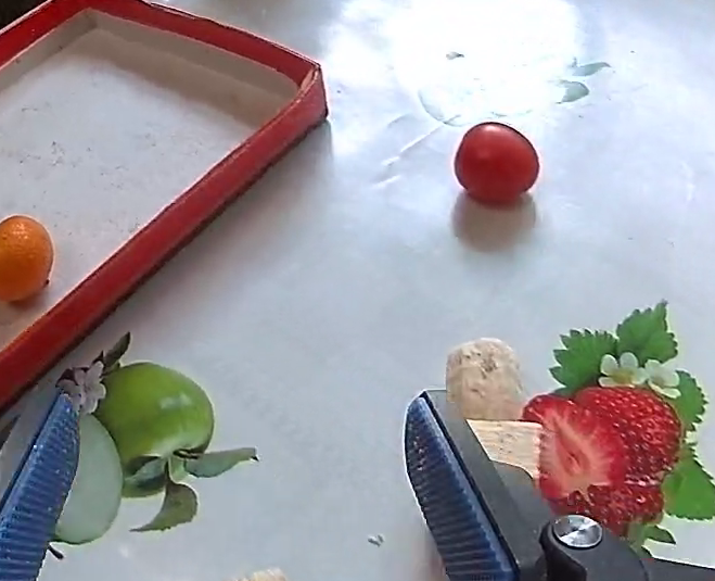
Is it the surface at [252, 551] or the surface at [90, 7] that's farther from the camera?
The surface at [90, 7].
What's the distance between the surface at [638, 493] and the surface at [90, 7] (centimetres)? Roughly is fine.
About 40 cm.
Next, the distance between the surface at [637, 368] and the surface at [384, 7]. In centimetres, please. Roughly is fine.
About 26 cm.
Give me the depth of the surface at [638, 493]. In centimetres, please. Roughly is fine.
About 19 cm.
